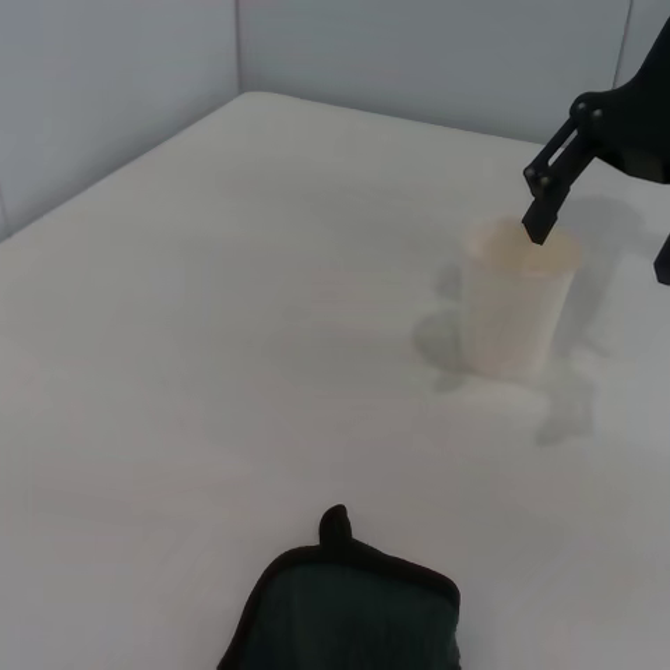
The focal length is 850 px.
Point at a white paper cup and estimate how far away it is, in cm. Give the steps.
Location: (517, 279)
Edge pixels: (464, 287), (560, 313)
Size in the image = √((560 − 464)² + (313 − 287)²) = 99 px
True size ≈ 5.8 cm
Distance = focal length × true size / size in the image = 850 × 5.8 / 99 = 49.8 cm
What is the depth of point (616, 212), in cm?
73.6
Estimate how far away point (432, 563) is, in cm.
39.1
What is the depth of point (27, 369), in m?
0.48
